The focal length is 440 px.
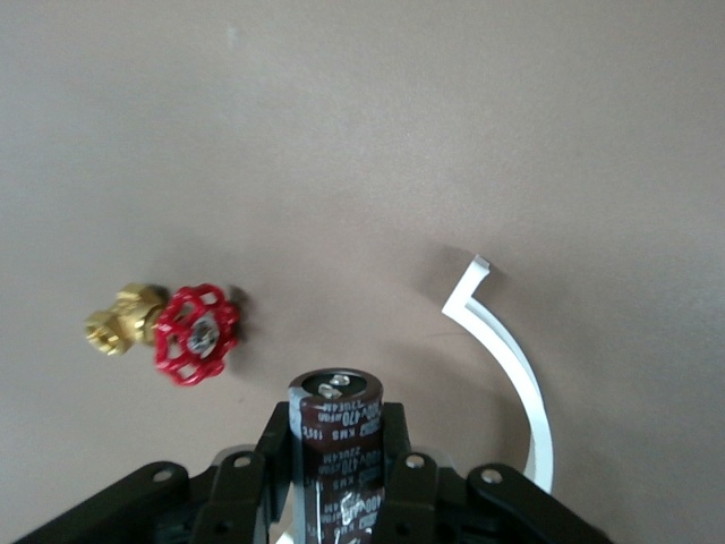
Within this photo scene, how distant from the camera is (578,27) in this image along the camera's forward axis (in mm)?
181

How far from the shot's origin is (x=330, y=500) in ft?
0.420

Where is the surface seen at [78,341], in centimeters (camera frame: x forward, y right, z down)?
(27.7, -18.3, 4.1)

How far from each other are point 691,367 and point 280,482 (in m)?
0.176

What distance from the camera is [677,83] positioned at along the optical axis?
0.175m

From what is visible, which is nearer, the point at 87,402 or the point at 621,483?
the point at 621,483

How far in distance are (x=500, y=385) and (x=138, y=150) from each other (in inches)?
9.13

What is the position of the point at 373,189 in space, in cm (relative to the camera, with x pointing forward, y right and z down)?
(21.4, 0.3, -4.2)

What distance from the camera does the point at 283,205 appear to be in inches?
8.95

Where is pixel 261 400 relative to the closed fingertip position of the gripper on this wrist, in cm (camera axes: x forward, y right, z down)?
(8.2, -4.9, 0.7)

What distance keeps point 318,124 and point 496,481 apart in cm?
17.6

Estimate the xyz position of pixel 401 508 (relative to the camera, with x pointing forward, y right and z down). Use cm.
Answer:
(9.1, 0.7, 4.8)

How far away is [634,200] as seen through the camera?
18.4 cm

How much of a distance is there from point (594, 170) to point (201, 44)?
0.667ft

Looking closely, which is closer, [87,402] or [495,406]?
[495,406]

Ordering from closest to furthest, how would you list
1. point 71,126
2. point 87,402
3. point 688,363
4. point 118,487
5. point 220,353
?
point 118,487 < point 688,363 < point 220,353 < point 71,126 < point 87,402

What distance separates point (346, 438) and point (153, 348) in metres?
0.181

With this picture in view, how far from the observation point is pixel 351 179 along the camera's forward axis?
21.6 cm

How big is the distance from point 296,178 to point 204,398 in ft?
0.457

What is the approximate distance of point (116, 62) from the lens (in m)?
0.243

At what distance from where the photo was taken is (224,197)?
236 millimetres

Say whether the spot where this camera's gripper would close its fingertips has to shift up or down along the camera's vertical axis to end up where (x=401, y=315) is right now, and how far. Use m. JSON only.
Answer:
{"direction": "up", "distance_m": 0.043}

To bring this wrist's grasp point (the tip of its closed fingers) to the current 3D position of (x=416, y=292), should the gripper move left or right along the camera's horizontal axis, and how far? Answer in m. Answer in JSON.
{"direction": "right", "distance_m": 0.035}

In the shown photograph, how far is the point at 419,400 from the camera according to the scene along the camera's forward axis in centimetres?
22.1

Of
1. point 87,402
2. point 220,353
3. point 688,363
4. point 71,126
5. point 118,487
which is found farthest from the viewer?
point 87,402

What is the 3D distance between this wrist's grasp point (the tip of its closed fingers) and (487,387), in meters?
0.084

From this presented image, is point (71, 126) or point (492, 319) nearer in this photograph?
point (492, 319)
